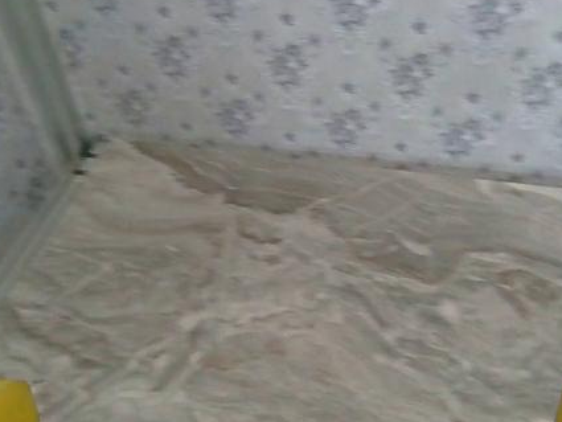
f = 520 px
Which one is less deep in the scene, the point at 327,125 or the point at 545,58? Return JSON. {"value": "point at 545,58"}
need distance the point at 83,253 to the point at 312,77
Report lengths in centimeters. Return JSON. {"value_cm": 26.9}
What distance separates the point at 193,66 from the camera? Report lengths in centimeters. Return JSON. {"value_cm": 52.0}
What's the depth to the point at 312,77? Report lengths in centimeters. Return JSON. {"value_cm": 50.2}
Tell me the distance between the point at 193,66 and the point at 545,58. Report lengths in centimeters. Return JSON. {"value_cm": 32.5}
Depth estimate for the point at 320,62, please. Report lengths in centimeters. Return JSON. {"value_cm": 48.9}
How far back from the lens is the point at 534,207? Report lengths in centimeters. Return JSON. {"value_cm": 49.0}
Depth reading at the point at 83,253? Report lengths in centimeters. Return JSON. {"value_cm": 46.9}
